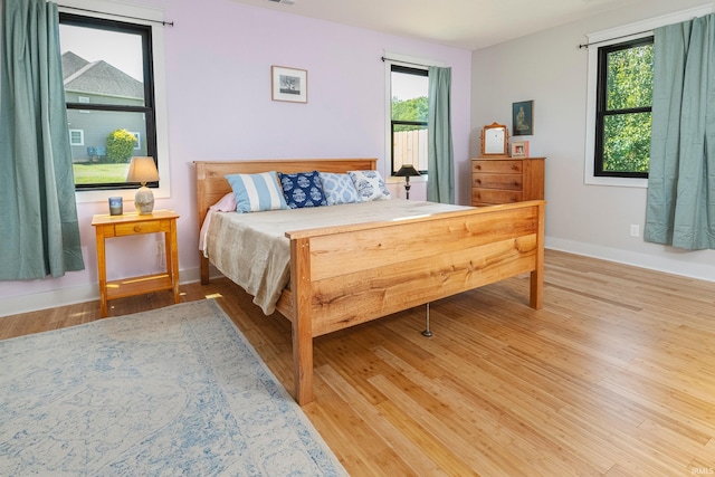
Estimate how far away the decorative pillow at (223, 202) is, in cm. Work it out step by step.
Edges: (209, 207), (236, 207)
Physical span ≈ 21.9 cm
Span in pixels = 236 − 209 = 27 px
Focal length ≈ 440 px
Distance from the camera = focal length × physical span ÷ span in pixels = 440 × 21.9 ÷ 27 = 356.9 cm
